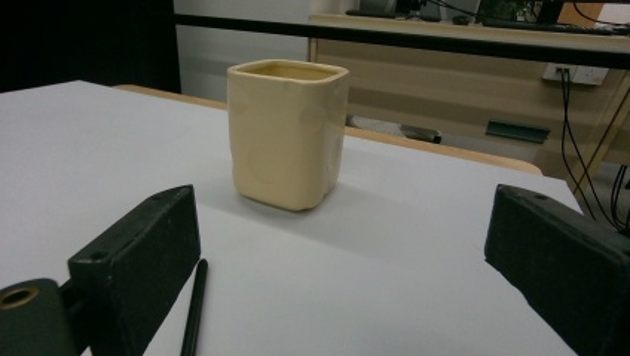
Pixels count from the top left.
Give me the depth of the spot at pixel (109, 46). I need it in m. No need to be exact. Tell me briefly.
Roughly 1.4m from the viewpoint.
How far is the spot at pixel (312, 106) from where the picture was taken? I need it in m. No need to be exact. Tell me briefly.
About 0.2m.
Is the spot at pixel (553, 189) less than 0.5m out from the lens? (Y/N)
Y
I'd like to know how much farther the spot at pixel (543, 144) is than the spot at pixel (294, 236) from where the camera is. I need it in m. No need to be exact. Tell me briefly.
1.0m behind.
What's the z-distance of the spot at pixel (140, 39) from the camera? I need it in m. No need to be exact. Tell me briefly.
Maybe 1.4m.
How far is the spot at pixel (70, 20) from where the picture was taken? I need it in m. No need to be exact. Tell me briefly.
About 1.3m.
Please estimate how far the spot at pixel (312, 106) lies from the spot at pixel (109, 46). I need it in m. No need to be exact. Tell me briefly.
Roughly 1.6m in a straight line.
